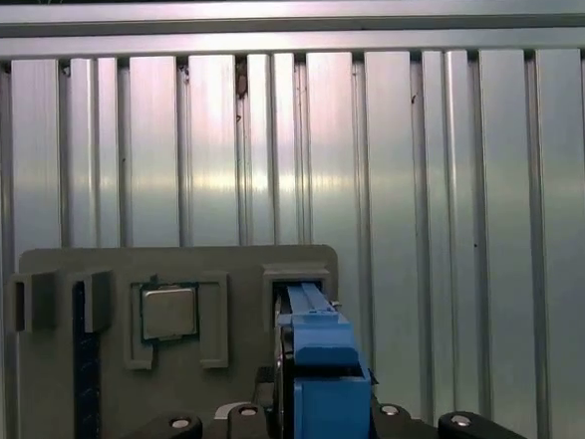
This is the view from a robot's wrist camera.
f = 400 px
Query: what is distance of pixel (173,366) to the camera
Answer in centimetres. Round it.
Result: Somewhere near 25 cm.
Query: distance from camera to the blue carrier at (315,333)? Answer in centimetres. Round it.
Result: The camera is 13 cm from the blue carrier at (315,333).
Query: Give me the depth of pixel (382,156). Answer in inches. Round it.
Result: 11 in.
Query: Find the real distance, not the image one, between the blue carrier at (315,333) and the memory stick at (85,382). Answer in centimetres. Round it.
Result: Around 19 cm, point to point.
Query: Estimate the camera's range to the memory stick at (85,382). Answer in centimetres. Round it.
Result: Around 24 cm.
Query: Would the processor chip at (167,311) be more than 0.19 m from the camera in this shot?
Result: Yes
